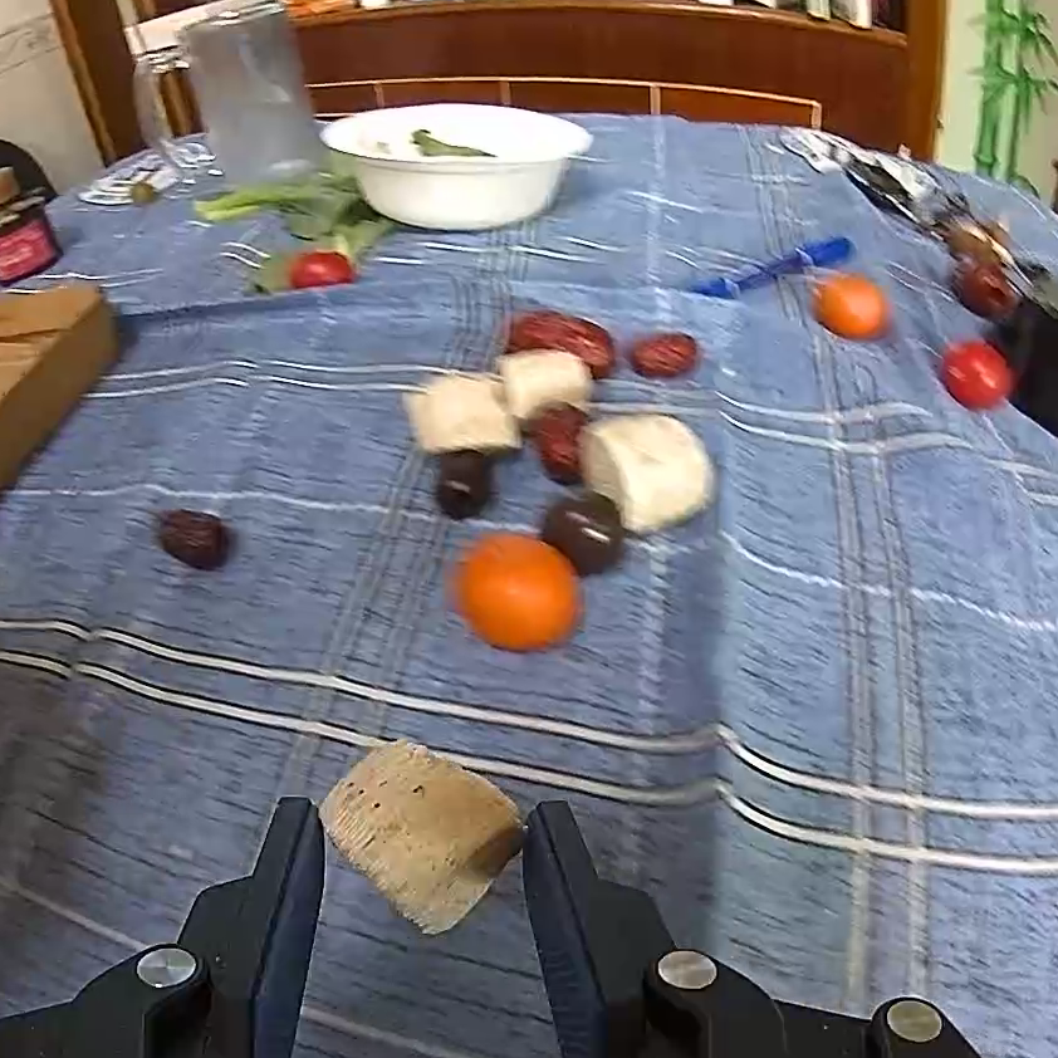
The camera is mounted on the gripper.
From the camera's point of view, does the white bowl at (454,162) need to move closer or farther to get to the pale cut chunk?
closer
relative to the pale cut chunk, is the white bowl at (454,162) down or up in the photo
up
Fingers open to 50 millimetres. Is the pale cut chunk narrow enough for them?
yes
